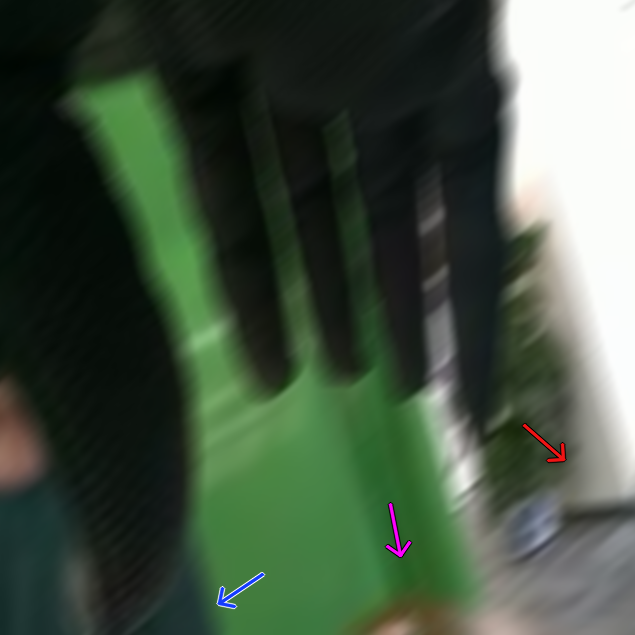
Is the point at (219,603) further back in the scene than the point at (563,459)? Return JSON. {"estimate": false}
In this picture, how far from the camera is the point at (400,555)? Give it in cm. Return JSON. {"estimate_cm": 130}
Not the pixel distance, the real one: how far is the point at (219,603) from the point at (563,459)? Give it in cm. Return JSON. {"estimate_cm": 243}
